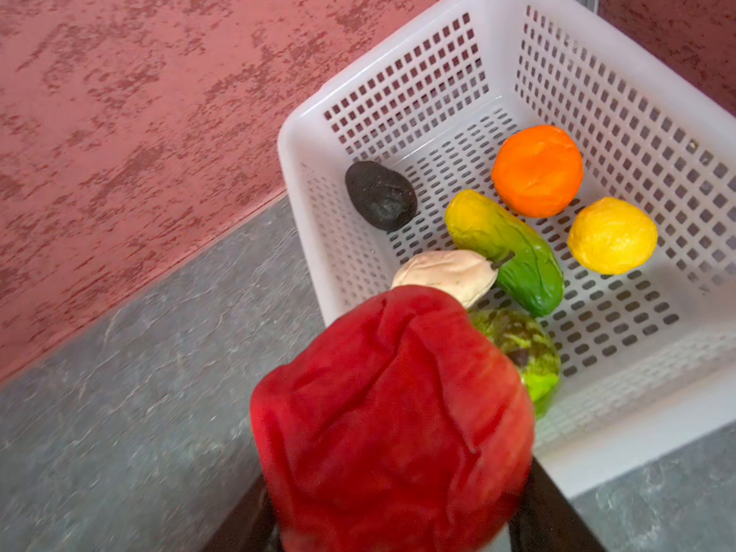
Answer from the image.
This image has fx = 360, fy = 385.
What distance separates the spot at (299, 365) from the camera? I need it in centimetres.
Estimated at 8.4 centimetres.
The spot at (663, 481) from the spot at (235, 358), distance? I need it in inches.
I get 15.6 inches.
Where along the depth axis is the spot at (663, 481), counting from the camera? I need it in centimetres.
It's about 22.5 centimetres away.
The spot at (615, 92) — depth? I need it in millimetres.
I'd say 239 millimetres.
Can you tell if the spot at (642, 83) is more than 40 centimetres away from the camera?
no
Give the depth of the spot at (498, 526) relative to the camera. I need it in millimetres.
Depth: 68 millimetres.
